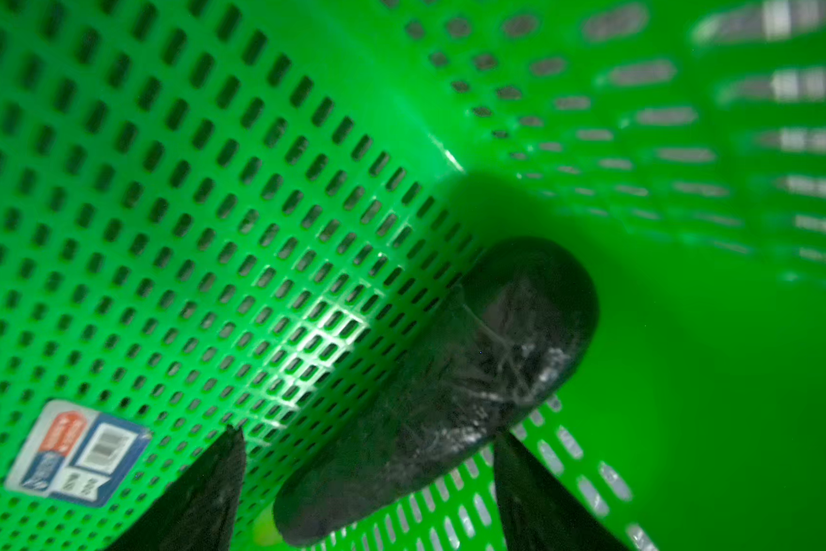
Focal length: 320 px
To line the gripper up with the sticker, it should move 4.4 inches left and 1.1 inches down.
The sticker is at a depth of 4.9 inches.
